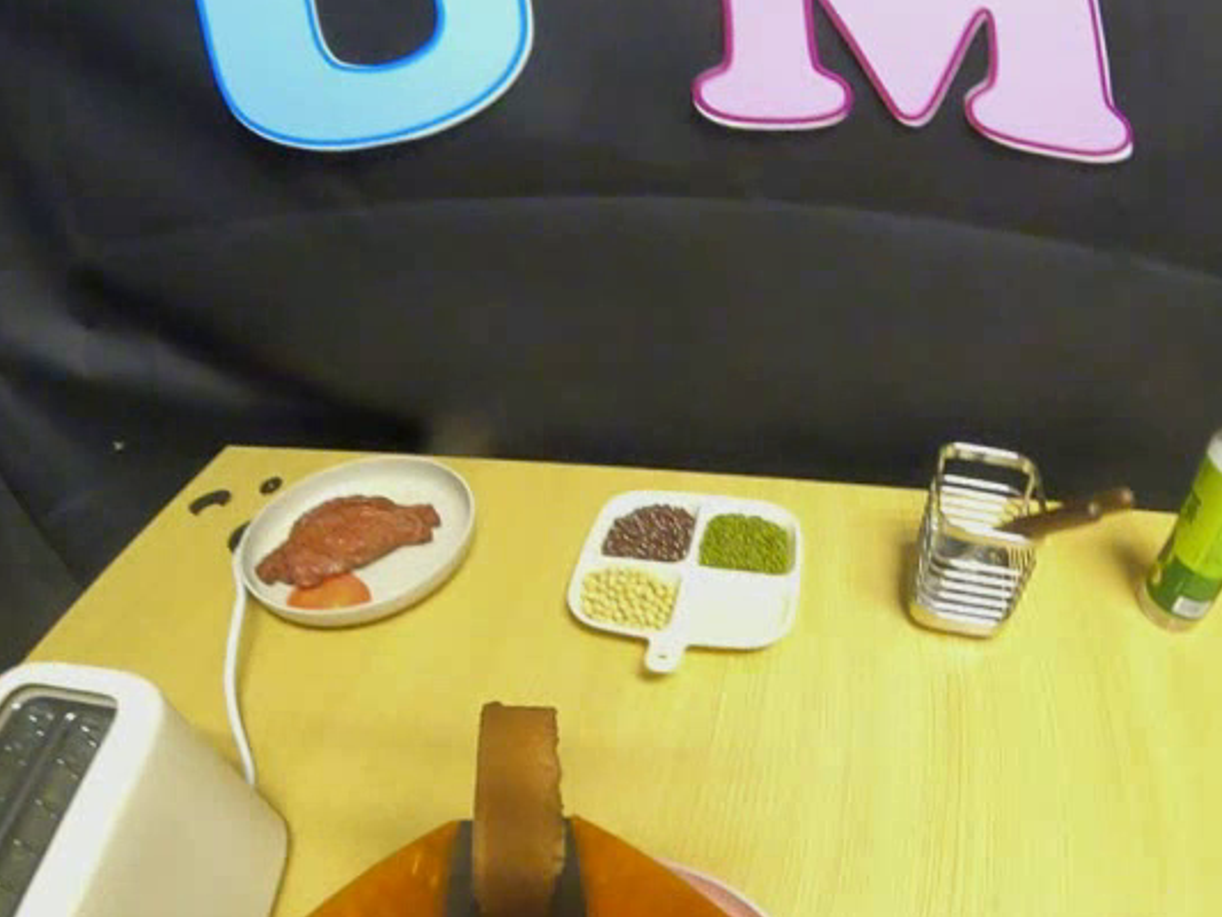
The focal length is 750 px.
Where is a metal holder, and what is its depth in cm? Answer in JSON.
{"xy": [970, 558], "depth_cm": 42.9}
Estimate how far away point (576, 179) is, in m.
0.533
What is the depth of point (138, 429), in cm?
83.8
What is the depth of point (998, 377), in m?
0.549
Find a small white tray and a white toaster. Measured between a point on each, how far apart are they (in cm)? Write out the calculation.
Small white tray: at (737, 608), depth ≈ 49.6 cm
White toaster: at (74, 879), depth ≈ 21.2 cm
Offset across the image ≈ 32.1 cm
Depth offset = 49.6 - 21.2 = 28.4 cm
Total distance = √(offset across the image² + depth offset²) = √(32.1² + 28.4²) = 42.9 cm
